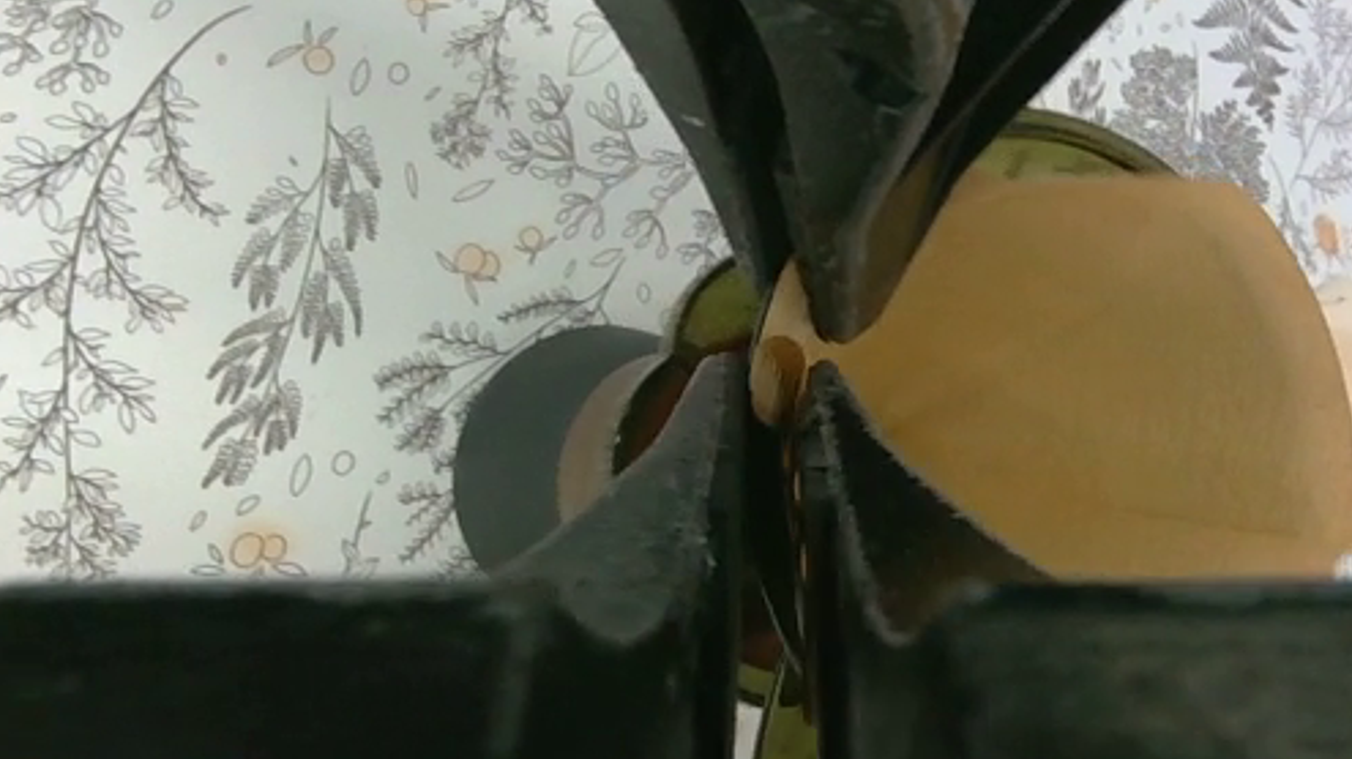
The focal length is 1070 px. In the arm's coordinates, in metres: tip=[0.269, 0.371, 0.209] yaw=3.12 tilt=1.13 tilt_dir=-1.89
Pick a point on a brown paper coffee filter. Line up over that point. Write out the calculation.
Brown paper coffee filter: at (1102, 369)
Going straight down, the gripper lands at: (424, 405)
Gap right in the image: about 0.053 m
Gap up in the image: about 0.002 m
Image right, in the arm's axes = (cos(yaw), sin(yaw)) = (cos(3.12), sin(3.12)) = (-1.000, 0.022)
Image up, in the arm's axes = (-sin(yaw), cos(yaw)) = (-0.022, -1.000)
Move = gap right * image right + gap up * image up = 0.053 * (-1.000, 0.022) + 0.002 * (-0.022, -1.000) = (-0.053, -0.001) m
Target = tip + move = (0.269, 0.371) + (-0.053, -0.001) = (0.216, 0.370) m
Distance to move = sqrt((-0.053)^2 + (-0.001)^2) = 0.053 m
Lined up before moving (within 0.02 m)? 0.053 >= 0.02, so no
